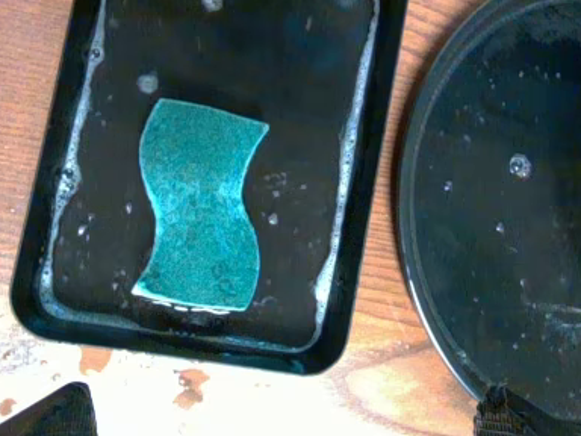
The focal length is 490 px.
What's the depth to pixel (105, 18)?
11.7 inches or so.
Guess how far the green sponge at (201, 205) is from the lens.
11.8 inches from the camera.
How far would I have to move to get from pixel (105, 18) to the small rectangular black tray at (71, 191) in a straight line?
~4.2 inches
